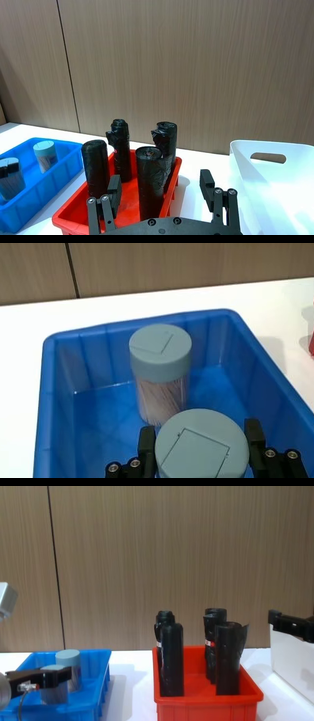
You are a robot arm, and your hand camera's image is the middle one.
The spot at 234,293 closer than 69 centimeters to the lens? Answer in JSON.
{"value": true}
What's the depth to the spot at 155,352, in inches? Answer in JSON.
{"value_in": 9.1}
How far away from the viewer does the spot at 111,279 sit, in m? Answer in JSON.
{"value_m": 0.447}
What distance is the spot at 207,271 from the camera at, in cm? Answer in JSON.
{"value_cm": 46.3}
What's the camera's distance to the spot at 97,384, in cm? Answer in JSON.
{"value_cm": 31.0}
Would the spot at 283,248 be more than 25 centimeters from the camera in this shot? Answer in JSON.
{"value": true}
